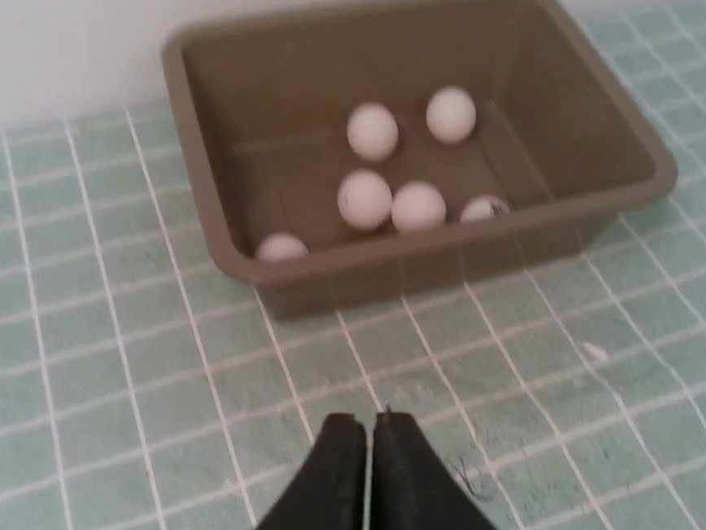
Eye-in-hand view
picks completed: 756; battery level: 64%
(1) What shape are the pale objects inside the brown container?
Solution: Round, like balls
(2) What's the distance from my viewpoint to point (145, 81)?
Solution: ~0.604 m
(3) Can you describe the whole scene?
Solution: A brown open-topped bin with several pale balls inside sits on a green surface marked with a grid of light lines. The dark tips of a gripper reach in from the bottom edge of the photo. A pale, plain background shows at the top left.
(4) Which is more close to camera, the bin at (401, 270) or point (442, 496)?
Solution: point (442, 496)
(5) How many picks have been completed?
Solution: 756 picks have been completed.
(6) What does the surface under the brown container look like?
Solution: It is a green surface with a grid of light lines.
